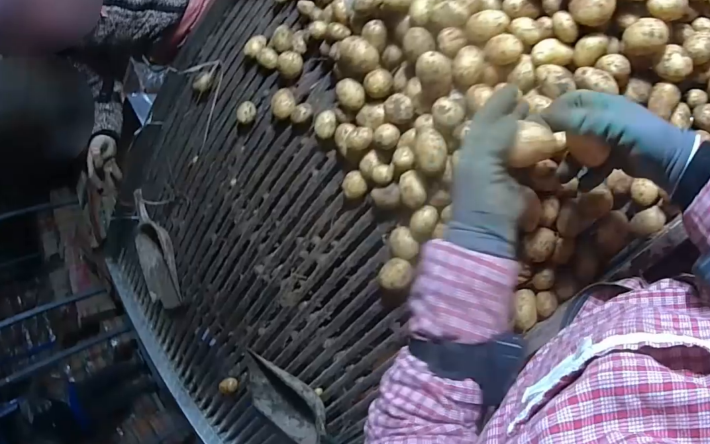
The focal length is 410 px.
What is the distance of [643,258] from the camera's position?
42.8 cm

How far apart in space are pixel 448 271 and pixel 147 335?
4.247ft

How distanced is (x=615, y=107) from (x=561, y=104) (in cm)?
6.3

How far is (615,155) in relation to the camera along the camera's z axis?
0.344 m

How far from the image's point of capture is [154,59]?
1.578 m

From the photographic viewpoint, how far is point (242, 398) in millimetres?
1042

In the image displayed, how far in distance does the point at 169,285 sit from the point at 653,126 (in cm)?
117.9

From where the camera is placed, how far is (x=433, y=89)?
0.534 m

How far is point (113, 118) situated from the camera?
3.115 feet

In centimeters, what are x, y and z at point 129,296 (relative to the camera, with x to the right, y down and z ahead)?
(-84.4, 23.3, 133.3)

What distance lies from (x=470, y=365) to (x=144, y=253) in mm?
1054

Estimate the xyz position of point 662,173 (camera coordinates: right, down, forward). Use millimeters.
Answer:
(271, -53, 295)

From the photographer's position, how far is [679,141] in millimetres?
280

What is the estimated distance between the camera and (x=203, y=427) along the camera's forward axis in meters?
1.179

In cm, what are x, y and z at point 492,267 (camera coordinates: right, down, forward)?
(11.9, 3.9, 34.5)

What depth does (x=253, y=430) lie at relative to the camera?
1050 millimetres
